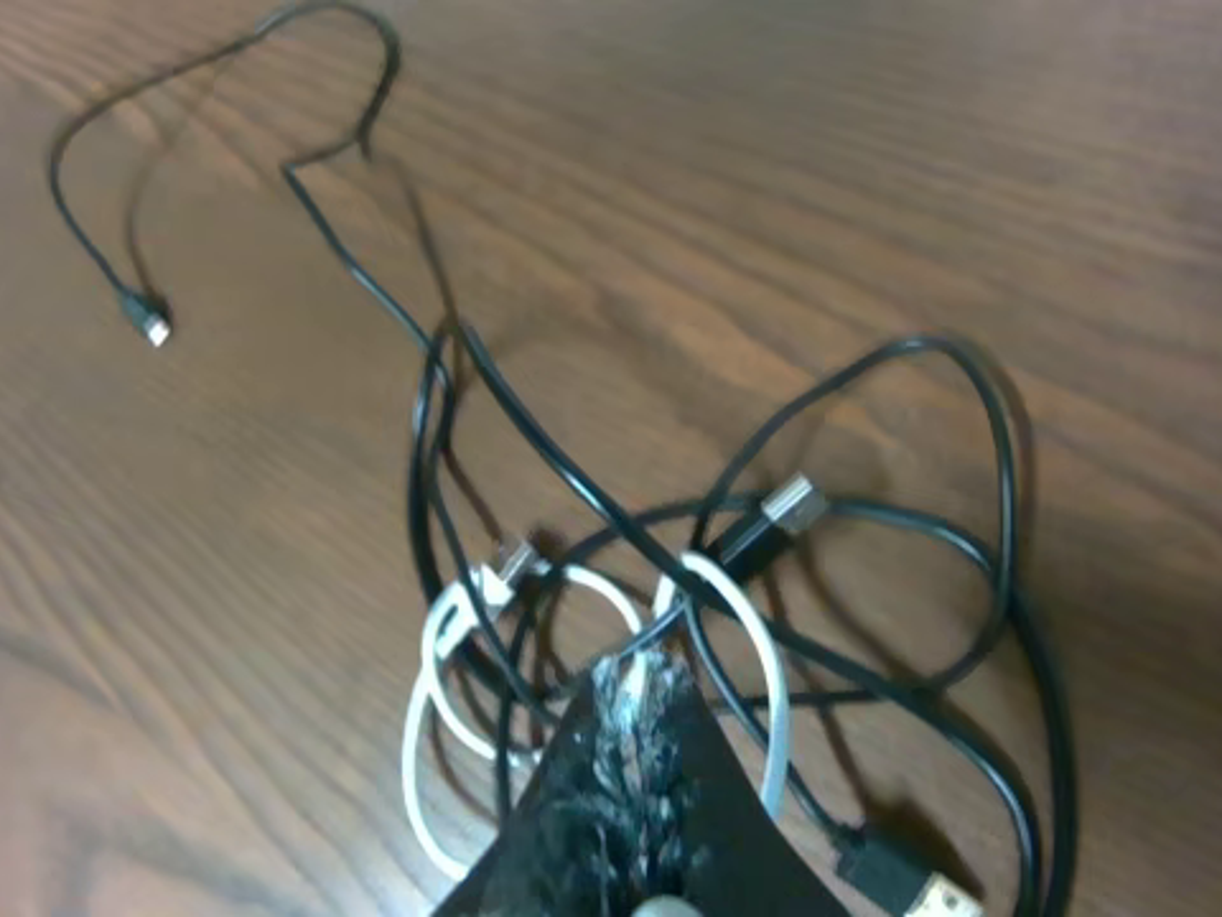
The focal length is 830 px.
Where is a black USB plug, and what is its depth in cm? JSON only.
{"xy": [765, 531], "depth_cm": 21.2}
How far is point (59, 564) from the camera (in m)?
0.292
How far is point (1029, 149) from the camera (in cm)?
23.8
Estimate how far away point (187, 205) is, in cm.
34.4
